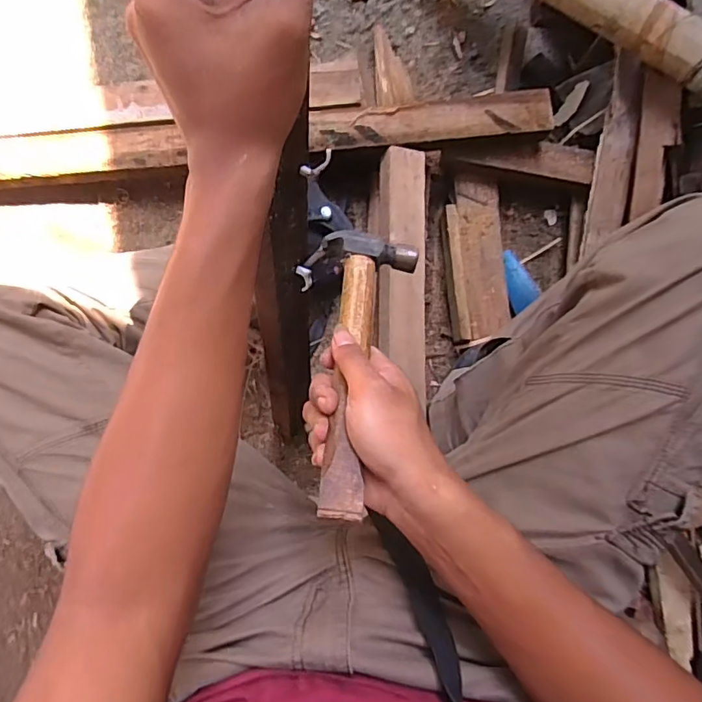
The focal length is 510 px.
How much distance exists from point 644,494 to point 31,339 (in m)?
0.49

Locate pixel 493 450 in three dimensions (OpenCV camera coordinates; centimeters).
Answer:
(11.3, 8.2, 43.8)

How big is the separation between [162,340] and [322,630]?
0.23 m

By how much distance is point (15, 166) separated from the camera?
0.67 m

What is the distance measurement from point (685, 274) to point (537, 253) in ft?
1.55

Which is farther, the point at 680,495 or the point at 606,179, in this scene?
the point at 606,179

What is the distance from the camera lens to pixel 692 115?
77.0cm

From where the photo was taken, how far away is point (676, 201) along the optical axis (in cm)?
44.6

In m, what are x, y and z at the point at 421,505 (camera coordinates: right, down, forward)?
(0.040, 0.093, 0.317)

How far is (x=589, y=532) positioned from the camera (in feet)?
1.30

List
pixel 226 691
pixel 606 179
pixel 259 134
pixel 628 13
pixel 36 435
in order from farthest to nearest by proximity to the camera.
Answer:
pixel 606 179, pixel 628 13, pixel 36 435, pixel 226 691, pixel 259 134

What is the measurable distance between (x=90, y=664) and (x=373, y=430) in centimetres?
18.9

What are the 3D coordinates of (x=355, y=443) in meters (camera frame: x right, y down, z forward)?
(0.000, 0.059, 0.327)

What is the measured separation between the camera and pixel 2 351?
39.6 centimetres

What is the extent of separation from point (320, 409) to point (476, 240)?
541mm

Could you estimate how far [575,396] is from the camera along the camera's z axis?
42.0 centimetres

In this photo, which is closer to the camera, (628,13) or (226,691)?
(226,691)

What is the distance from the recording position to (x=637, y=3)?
0.69 m

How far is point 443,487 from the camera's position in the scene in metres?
0.32

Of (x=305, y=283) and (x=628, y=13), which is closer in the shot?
(x=305, y=283)

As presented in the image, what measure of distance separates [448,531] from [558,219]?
67.4 cm

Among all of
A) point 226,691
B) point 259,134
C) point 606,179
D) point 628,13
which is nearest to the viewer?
point 259,134

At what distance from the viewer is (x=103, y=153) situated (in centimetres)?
69.0
